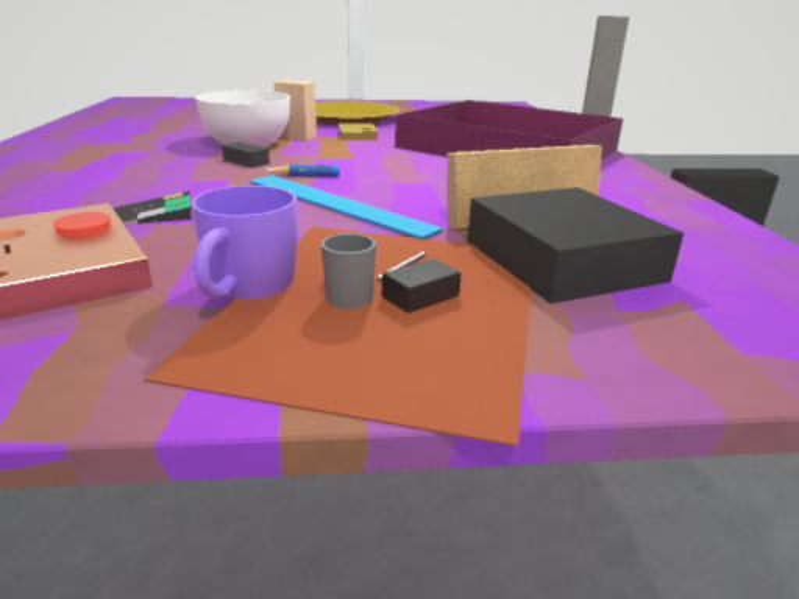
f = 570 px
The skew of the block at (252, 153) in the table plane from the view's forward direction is 54 degrees.
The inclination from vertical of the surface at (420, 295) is 0 degrees.
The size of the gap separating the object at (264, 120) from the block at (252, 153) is 1.6 centimeters.
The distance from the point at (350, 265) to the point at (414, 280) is 5.1 centimeters.
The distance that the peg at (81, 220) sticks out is 0.7 centimeters.
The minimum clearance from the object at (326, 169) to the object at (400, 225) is 1.4 centimeters.
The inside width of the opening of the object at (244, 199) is 7.5 centimeters.
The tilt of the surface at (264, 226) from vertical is 1 degree.
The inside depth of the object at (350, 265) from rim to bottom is 4.0 centimeters.
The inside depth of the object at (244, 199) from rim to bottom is 6.6 centimeters.
